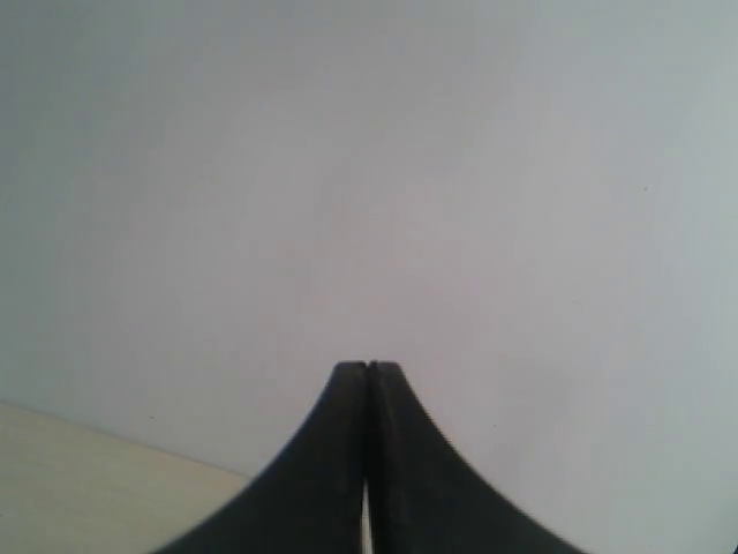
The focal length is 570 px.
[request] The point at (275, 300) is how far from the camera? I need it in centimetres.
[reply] Around 66.9 centimetres.
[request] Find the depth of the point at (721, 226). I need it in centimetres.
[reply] Around 76.7 centimetres.
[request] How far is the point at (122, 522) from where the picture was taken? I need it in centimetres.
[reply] Around 52.1 centimetres.
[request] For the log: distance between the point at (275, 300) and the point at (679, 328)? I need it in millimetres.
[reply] Around 546 millimetres.
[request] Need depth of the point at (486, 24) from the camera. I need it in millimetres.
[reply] Around 675 millimetres.
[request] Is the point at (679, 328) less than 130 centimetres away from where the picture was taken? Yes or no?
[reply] Yes.
